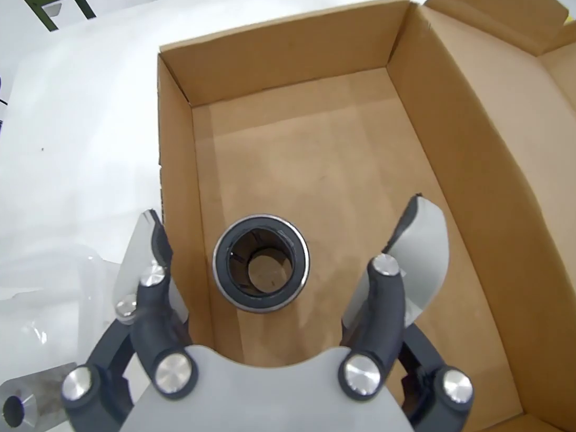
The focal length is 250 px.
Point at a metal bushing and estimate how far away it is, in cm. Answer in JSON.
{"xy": [258, 269], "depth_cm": 19.4}
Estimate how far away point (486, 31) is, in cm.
21.5
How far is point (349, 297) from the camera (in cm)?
18.3
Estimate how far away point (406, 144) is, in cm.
21.8
